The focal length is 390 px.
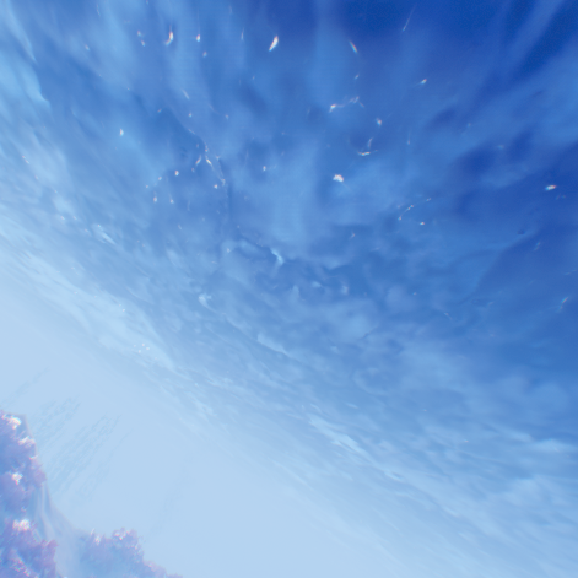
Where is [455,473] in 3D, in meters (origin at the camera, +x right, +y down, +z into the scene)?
(7.56, 8.45, 19.30)

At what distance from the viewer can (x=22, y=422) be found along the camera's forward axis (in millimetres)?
14211

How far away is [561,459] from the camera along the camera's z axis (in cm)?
1411

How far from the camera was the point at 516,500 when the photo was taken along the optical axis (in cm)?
1832

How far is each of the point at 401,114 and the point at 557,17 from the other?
8.17 feet

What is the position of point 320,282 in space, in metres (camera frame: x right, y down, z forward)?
(0.96, -0.22, 12.82)

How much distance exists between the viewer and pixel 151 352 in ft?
102

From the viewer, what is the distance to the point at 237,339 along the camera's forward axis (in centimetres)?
1992

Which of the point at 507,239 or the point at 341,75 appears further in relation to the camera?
the point at 507,239

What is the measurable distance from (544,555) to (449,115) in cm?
2421

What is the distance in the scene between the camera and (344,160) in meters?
8.83

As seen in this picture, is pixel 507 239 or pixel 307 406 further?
pixel 307 406

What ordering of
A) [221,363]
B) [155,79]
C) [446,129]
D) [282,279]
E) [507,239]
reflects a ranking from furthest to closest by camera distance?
[221,363], [282,279], [155,79], [507,239], [446,129]

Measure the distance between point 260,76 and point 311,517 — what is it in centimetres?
6002

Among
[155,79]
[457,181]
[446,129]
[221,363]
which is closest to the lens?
[446,129]

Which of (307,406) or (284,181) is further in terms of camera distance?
(307,406)

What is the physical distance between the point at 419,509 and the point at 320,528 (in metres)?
38.9

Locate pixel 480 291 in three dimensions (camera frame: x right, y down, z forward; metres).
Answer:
(4.57, 0.04, 10.02)

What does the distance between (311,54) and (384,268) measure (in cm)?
569

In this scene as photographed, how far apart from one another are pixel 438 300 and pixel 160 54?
9.32 meters

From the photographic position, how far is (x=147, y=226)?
1542cm

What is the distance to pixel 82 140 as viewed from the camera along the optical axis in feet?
42.5

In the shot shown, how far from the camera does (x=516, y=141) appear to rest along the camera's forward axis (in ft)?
23.1
